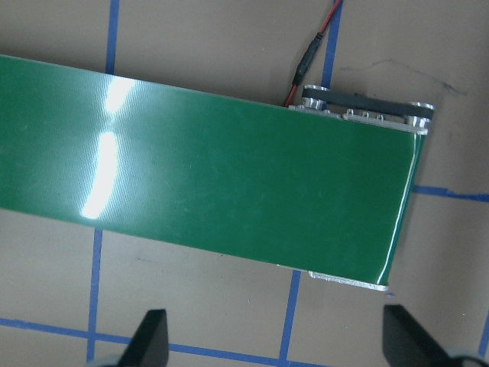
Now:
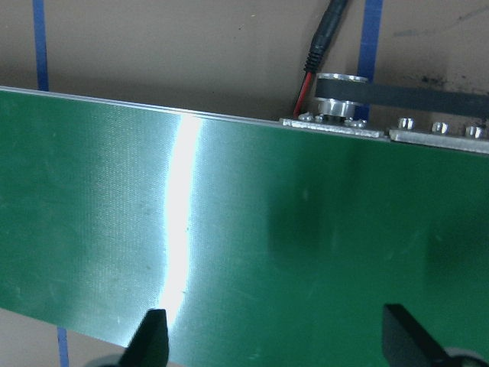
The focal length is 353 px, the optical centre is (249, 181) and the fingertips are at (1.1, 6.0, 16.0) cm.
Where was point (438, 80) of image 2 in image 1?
[362, 95]
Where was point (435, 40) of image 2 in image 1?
[361, 73]
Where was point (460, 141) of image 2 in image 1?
[374, 120]
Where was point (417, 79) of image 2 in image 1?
[352, 94]
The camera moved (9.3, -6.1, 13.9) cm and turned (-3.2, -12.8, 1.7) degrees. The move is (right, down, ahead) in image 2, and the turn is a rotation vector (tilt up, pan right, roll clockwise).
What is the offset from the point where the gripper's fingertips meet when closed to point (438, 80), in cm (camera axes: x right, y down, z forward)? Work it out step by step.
Same point in image 1: (362, 95)
Lens distortion: small
With the camera's turn undone = (362, 95) rotated by (3.2, 12.8, -1.7) degrees = (457, 58)
Parallax in y = 58 - 80 = -22 px
Pixels from centre = 58 - 181 = -123 px
Depth = (focal length * move down - pixels from centre * move ahead) / parallax = (353 * (-6.1) - (-123) * 13.9) / (-22) = (-2153.3 - (-1709.7)) / (-22) = -443.6 / (-22) = 20.2 cm
Right of the camera = (x - centre x) * depth / focal length = (438 - 249) * 20.2 / 353 = 10.8 cm
Down from the camera = (y - centre y) * depth / focal length = (80 - 181) * 20.2 / 353 = -5.8 cm
Offset = (right, down, depth) - fingertips = (10.8, -5.8, 20.2) - (1.1, 6.0, 16.0) = (9.7, -11.8, 4.2) cm
If I closed now, would that point be between the fingertips? no
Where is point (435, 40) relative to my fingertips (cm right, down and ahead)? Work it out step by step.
Same point in image 1: (361, 73)
Lens distortion: small
With the camera's turn undone = (361, 73) rotated by (3.2, 12.8, -1.7) degrees = (455, 33)
Parallax in x = 455 - 435 = 20 px
Pixels from centre = 455 - 249 = 206 px
Depth = (focal length * move right - pixels from centre * move ahead) / parallax = (353 * 9.3 - 206 * 13.9) / 20 = (3282.9 - 2863.4) / 20 = 419.5 / 20 = 21.0 cm
Right of the camera = (x - centre x) * depth / focal length = (435 - 249) * 21.0 / 353 = 11.1 cm
Down from the camera = (y - centre y) * depth / focal length = (40 - 181) * 21.0 / 353 = -8.4 cm
Offset = (right, down, depth) - fingertips = (11.1, -8.4, 21.0) - (1.1, 6.0, 16.0) = (10.0, -14.4, 5.0) cm
If I closed now, would that point be between the fingertips? no
